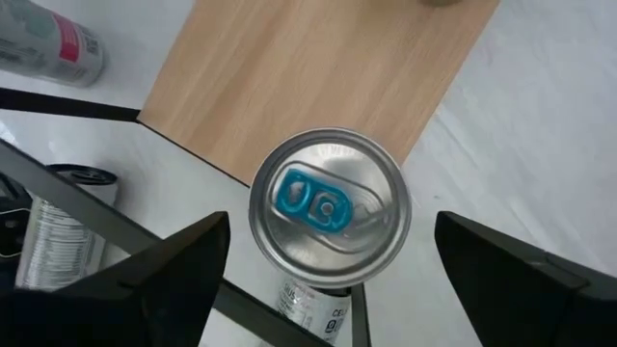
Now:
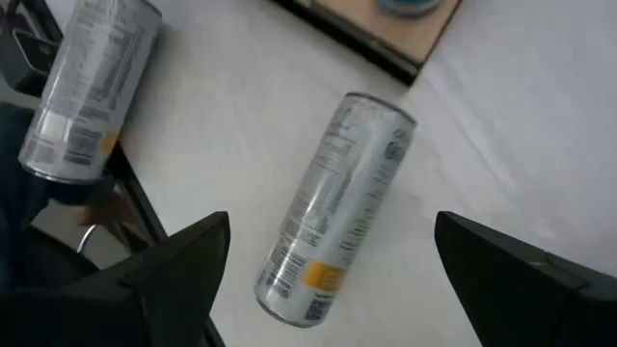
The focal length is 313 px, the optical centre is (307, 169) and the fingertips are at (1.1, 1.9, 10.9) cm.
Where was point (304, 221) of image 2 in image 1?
out of view
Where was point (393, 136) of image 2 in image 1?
[333, 315]
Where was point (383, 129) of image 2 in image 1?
[322, 312]
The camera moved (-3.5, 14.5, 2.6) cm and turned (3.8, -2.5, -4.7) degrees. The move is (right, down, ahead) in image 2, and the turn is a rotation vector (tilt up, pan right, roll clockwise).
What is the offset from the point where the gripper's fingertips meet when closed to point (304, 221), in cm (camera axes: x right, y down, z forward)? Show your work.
In image 1: out of view, so can't triangulate
Depth by eye ≈ 20.2 cm
Right of the camera = (x − centre x) × depth / focal length = (304 − 307) × 20.2 / 313 = -0.2 cm
Down from the camera = (y − centre y) × depth / focal length = (221 − 169) × 20.2 / 313 = 3.4 cm
Offset = (right, down, depth) − fingertips = (-0.2, 3.4, 20.2) − (1.1, 1.9, 10.9) = (-1.3, 1.5, 9.3) cm
If I closed now, would that point be between the fingertips? no
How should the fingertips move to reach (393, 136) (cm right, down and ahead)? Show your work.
In image 1: (333, 315)
Lens distortion: small
Without the rotation = (333, 315) rotated by (-3.8, 2.5, 4.7) degrees = (335, 344)
Parallax in y = 344 − 136 = 208 px
Pixels from centre = 344 − 169 = 175 px
Depth = (focal length × move down − pixels from centre × move ahead) / parallax = (313 × 14.5 − 175 × 2.6) / 208 = (4538.5 − 455) / 208 = 4083.5 / 208 = 19.6 cm
Right of the camera = (x − centre x) × depth / focal length = (393 − 307) × 19.6 / 313 = 5.4 cm
Down from the camera = (y − centre y) × depth / focal length = (136 − 169) × 19.6 / 313 = -2.1 cm
Offset = (right, down, depth) − fingertips = (5.4, -2.1, 19.6) − (1.1, 1.9, 10.9) = (4.3, -4.0, 8.7) cm
If I closed now, would that point be between the fingertips? no
